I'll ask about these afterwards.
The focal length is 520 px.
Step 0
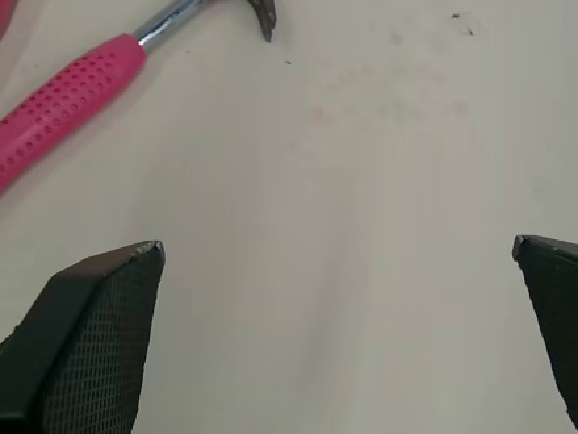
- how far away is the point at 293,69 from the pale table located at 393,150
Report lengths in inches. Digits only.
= 2.5
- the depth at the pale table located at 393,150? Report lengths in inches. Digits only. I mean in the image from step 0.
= 10.0
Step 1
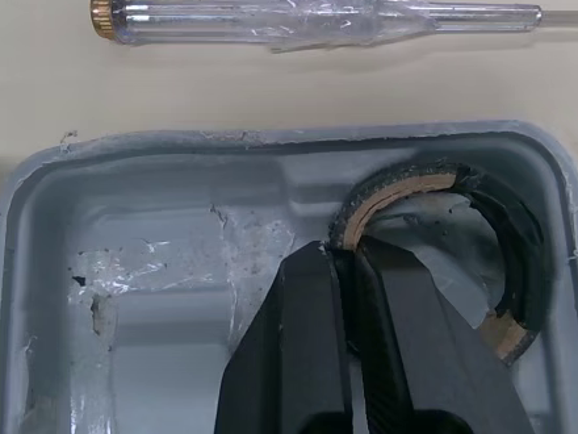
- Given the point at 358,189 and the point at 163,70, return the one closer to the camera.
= point at 358,189
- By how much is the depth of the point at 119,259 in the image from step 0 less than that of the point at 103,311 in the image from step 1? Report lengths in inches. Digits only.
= 1.2
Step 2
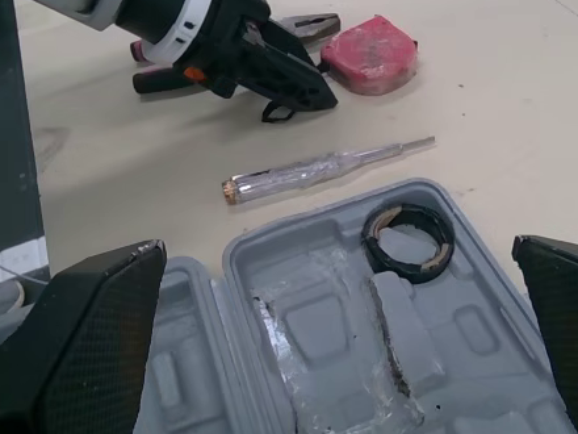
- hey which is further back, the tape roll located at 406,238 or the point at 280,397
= tape roll located at 406,238
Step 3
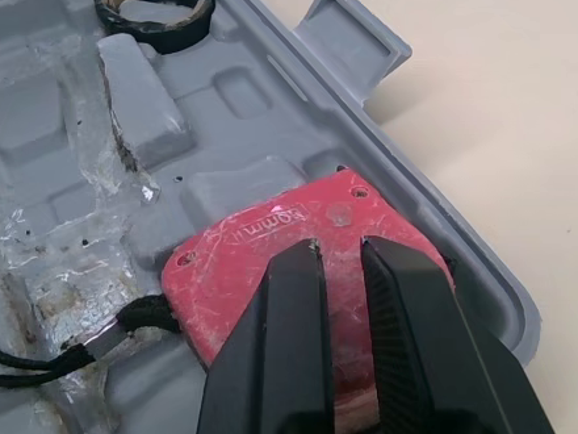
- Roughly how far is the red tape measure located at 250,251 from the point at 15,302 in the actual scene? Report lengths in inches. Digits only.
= 2.4
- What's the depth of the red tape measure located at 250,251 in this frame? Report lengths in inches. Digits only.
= 4.4
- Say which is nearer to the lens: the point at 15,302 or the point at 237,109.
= point at 15,302
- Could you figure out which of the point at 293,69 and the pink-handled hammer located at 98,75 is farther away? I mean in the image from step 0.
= point at 293,69
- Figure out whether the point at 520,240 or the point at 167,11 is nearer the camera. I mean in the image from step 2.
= point at 520,240
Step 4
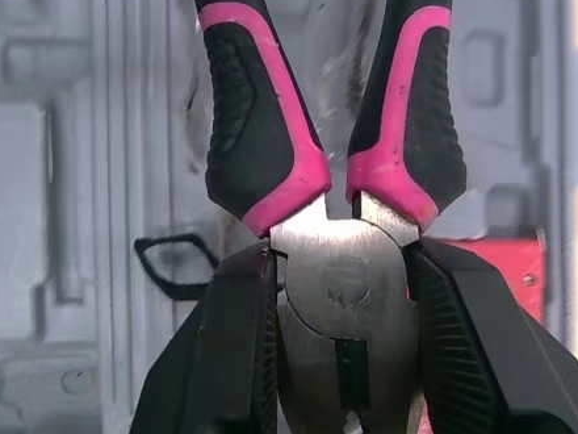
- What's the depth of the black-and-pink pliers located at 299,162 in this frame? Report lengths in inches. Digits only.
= 3.2
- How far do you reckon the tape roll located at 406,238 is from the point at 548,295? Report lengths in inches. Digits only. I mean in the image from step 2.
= 6.9
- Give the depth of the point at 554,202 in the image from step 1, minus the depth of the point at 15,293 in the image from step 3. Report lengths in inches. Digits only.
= -1.1
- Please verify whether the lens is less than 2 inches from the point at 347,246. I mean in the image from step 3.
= no
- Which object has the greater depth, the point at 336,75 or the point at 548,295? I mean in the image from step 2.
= point at 336,75
